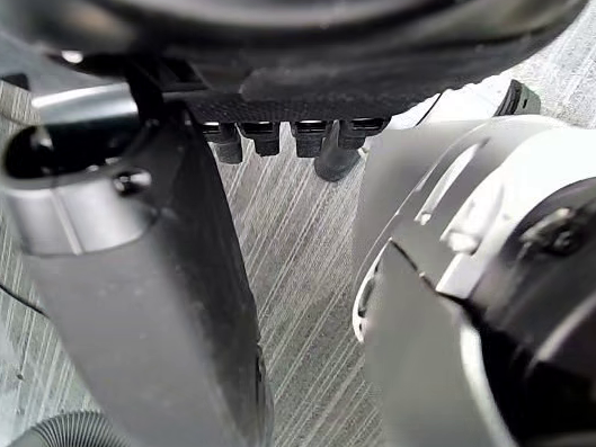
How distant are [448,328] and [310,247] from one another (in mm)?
594

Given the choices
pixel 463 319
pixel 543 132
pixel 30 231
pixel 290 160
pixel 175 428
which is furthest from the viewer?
pixel 290 160

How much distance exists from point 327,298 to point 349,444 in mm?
383

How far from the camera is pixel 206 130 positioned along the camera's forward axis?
0.364 ft

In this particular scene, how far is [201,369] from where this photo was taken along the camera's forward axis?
0.06 meters

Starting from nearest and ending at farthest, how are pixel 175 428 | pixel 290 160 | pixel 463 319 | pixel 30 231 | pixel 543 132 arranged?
pixel 30 231 → pixel 175 428 → pixel 463 319 → pixel 543 132 → pixel 290 160

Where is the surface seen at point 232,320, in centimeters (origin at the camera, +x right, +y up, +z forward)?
(-1.3, -2.0, 6.8)

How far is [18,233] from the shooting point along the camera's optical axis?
0.05 metres

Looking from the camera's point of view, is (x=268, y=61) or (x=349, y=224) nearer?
(x=268, y=61)

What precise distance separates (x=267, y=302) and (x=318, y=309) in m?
0.11

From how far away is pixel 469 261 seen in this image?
11.6 cm

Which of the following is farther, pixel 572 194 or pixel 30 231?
pixel 572 194

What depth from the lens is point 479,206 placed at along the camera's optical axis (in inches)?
5.04

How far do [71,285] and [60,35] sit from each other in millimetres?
34

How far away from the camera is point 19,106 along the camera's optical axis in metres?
0.69

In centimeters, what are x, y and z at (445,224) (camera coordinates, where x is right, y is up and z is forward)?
(5.6, -0.1, 13.4)

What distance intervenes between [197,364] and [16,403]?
1280mm

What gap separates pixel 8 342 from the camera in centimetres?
88.0

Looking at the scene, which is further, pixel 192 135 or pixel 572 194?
pixel 572 194

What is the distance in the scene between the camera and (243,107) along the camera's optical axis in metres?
0.08

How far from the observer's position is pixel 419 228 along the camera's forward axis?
0.15 meters

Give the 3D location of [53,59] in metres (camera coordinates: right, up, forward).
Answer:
(-0.035, 0.023, 0.047)

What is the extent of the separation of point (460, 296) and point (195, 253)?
0.298 feet
